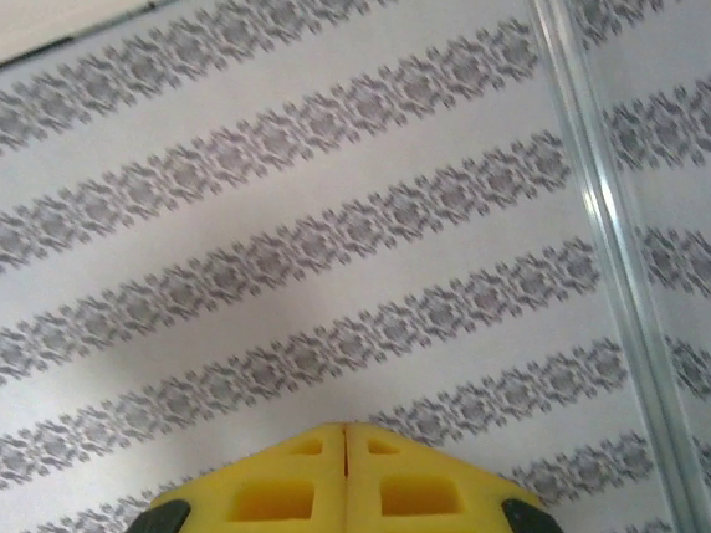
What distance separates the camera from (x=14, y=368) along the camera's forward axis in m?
0.617

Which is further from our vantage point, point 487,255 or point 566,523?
point 566,523

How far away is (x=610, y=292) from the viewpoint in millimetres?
609

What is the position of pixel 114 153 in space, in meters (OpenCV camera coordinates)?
(-0.292, -0.137, 0.580)

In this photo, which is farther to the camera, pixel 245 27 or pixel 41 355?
pixel 41 355

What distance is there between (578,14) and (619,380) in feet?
1.443

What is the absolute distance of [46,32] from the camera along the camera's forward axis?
55.5 centimetres

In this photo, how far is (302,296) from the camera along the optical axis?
612mm

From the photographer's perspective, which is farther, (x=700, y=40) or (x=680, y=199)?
(x=680, y=199)

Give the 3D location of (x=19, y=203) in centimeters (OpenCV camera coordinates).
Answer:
(-41.6, -7.9, 58.6)

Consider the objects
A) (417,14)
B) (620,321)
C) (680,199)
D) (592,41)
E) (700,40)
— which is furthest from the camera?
(620,321)

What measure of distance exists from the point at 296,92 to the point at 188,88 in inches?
5.07

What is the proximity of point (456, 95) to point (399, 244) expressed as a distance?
0.616ft

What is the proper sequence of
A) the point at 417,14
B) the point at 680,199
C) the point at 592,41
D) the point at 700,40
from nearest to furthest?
the point at 700,40
the point at 680,199
the point at 592,41
the point at 417,14

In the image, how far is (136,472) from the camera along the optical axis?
64.0cm

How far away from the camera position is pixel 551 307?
0.616m

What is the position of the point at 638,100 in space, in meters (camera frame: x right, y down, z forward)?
(0.275, -0.162, 0.480)

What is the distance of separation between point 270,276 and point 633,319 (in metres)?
0.445

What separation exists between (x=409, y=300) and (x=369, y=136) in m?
0.206

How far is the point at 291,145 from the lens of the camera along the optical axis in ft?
1.916

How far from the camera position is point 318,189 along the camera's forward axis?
0.593m

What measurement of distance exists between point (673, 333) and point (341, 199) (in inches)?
16.14

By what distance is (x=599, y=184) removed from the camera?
0.574 metres
